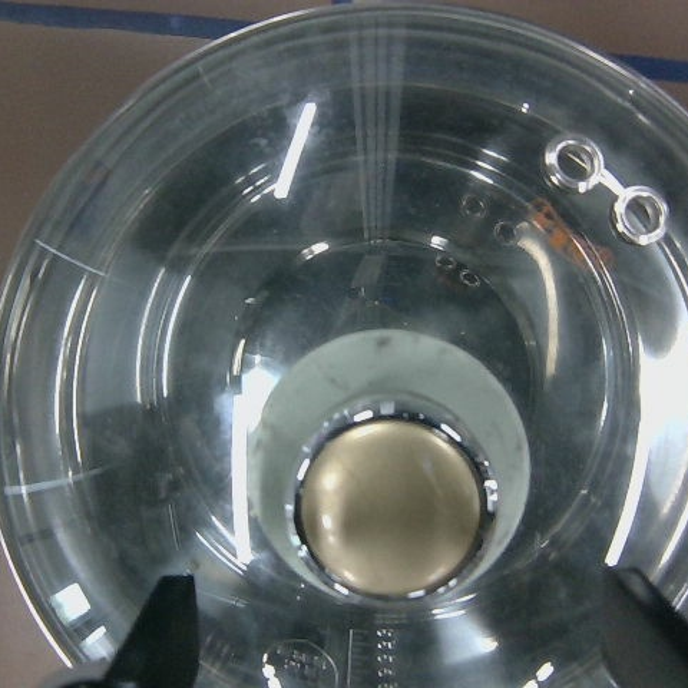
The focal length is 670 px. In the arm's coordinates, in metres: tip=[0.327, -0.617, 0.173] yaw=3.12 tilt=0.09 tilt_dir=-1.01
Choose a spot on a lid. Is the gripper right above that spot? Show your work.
Lid: pixel (169, 285)
Where the gripper would land: (394, 583)
Error right in the image ≈ -0.082 m
Error up in the image ≈ 0.078 m
Image right, in the arm's axes = (cos(yaw), sin(yaw)) = (cos(3.12), sin(3.12)) = (-1.000, 0.022)
Image up, in the arm's axes = (-sin(yaw), cos(yaw)) = (-0.022, -1.000)
Move = error right * image right + error up * image up = -0.082 * (-1.000, 0.022) + 0.078 * (-0.022, -1.000) = (0.080, -0.080) m
Goal = tip + move = (0.327, -0.617) + (0.080, -0.080) = (0.407, -0.697) m
Length of the move = sqrt(0.080^2 + (-0.080)^2) = 0.113 m
Lined up (within 0.02 m)? 0.113 >= 0.02, so no
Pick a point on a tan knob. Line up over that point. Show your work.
Tan knob: pixel (393, 509)
Where the gripper would land: (394, 583)
Error right in the image ≈ -0.001 m
Error up in the image ≈ 0.025 m
Image right, in the arm's axes = (cos(yaw), sin(yaw)) = (cos(3.12), sin(3.12)) = (-1.000, 0.022)
Image up, in the arm's axes = (-sin(yaw), cos(yaw)) = (-0.022, -1.000)
Move = error right * image right + error up * image up = -0.001 * (-1.000, 0.022) + 0.025 * (-0.022, -1.000) = (0.000, -0.025) m
Goal = tip + move = (0.327, -0.617) + (0.000, -0.025) = (0.327, -0.642) m
Length of the move = sqrt(0.000^2 + (-0.025)^2) = 0.025 m
Lined up before the move (within 0.02 m)? 0.025 >= 0.02, so no
